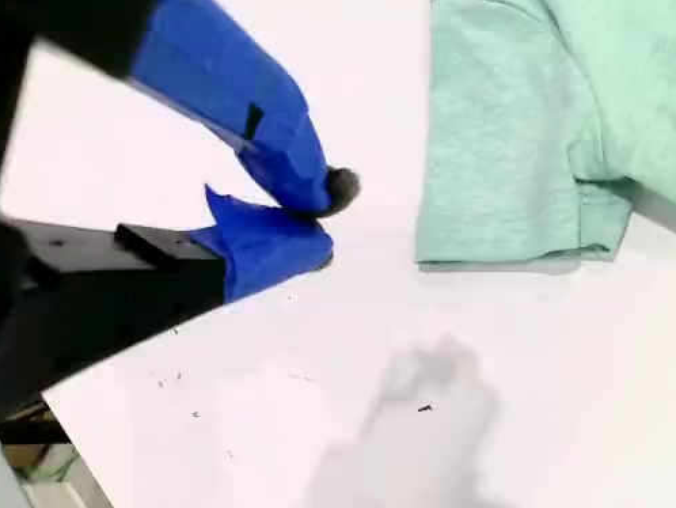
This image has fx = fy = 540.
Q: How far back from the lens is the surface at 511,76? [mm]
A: The camera is 163 mm from the surface at 511,76.
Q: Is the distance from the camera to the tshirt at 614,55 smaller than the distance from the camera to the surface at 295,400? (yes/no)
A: yes
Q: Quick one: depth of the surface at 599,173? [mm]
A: Roughly 144 mm.
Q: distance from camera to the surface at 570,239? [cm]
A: Approximately 14.5 cm.
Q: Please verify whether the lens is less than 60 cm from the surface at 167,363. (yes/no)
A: yes
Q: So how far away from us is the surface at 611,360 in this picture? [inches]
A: Its depth is about 5.5 in.
